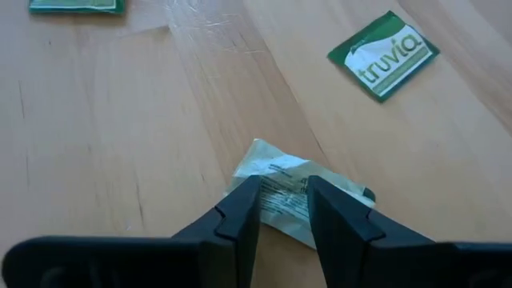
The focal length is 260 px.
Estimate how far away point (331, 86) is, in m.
0.133
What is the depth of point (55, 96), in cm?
12.2
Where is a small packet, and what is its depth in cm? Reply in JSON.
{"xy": [385, 54], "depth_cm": 14.4}
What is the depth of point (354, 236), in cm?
6.7
